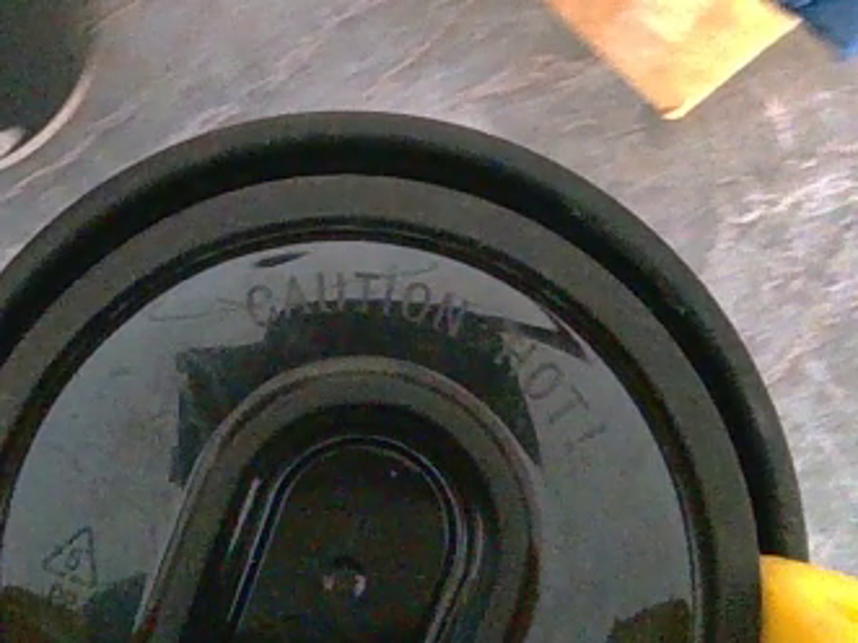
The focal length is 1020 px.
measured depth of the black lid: 0.09 m
